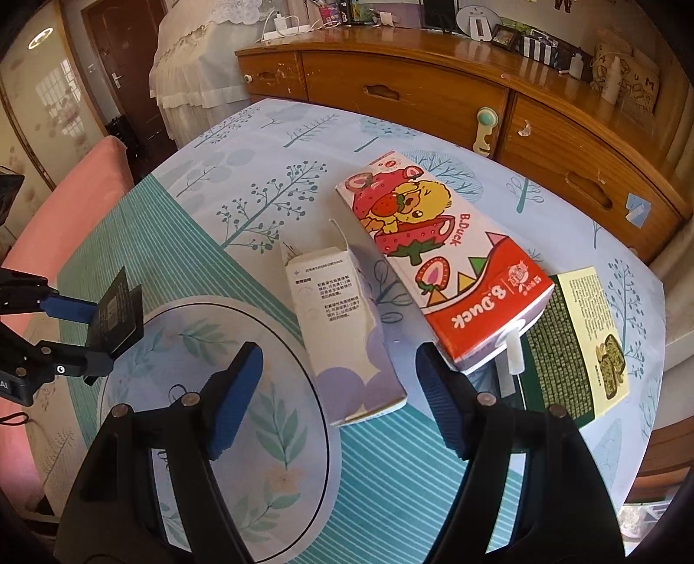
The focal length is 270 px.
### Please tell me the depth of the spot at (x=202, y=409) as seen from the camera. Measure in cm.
about 6.8 cm

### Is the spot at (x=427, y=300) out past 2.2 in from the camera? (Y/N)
Y

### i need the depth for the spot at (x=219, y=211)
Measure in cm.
about 23.4 cm

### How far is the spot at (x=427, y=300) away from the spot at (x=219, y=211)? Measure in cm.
about 21.1 cm

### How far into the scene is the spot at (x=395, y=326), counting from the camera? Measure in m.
about 0.155 m

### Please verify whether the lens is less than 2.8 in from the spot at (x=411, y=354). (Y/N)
N

